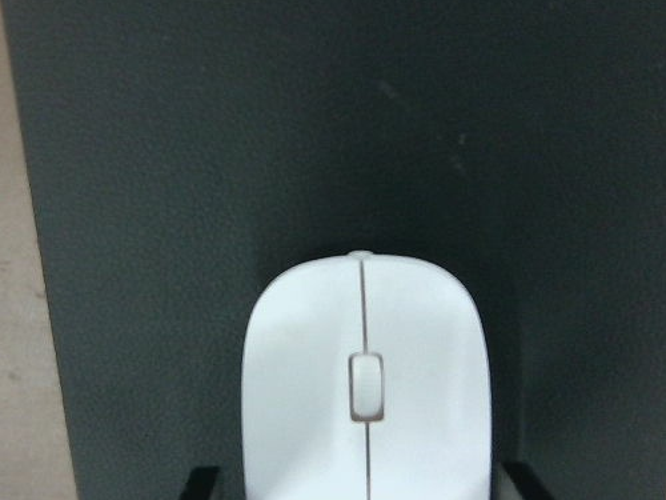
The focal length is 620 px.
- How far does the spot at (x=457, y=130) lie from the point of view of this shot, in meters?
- approx. 0.147 m
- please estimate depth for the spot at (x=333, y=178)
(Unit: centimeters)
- approx. 15.0 cm
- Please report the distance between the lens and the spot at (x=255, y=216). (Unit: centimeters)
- approx. 15.2 cm
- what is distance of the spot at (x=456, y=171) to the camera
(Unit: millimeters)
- approx. 150 mm
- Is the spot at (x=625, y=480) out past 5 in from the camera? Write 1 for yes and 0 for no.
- 1
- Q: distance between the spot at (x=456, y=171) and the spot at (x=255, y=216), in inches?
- approx. 2.0 in
